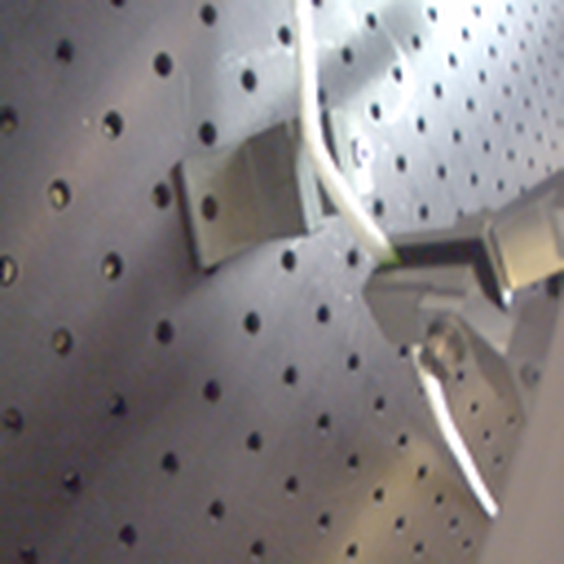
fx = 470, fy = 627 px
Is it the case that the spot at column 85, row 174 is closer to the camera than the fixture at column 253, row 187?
Yes
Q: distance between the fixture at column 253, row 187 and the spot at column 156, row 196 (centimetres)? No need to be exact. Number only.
4
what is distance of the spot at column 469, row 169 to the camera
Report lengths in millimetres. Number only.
259
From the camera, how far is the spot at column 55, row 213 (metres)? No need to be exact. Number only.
0.13
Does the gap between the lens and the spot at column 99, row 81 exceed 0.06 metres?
Yes
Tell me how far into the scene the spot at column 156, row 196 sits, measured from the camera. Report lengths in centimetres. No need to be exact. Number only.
17
